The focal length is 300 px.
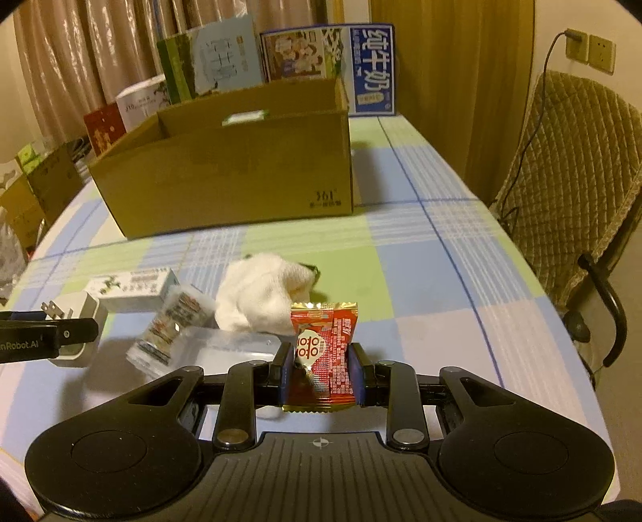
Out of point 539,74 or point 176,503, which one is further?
point 539,74

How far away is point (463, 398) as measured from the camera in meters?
0.069

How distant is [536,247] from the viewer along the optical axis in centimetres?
66.8

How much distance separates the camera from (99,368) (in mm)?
227

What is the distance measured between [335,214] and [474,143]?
0.683 m

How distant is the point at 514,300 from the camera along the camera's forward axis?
9.48 inches

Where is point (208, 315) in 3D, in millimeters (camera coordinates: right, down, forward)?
(-98, 33, 246)

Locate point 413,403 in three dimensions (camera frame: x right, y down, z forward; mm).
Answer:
(24, 33, 70)

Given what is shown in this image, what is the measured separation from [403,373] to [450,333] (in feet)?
0.529

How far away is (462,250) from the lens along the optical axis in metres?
0.294

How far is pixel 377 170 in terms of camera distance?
0.423 m

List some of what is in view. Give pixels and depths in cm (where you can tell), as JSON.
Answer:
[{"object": "quilted chair", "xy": [573, 169]}, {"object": "red snack packet", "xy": [325, 353], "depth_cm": 13.8}, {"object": "clear plastic case", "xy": [225, 353]}]

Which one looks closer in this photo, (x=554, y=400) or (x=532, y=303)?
(x=554, y=400)

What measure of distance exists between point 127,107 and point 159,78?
0.096m

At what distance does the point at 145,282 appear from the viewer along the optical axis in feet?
0.883

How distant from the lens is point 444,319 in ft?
0.783

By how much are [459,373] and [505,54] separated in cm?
92.0
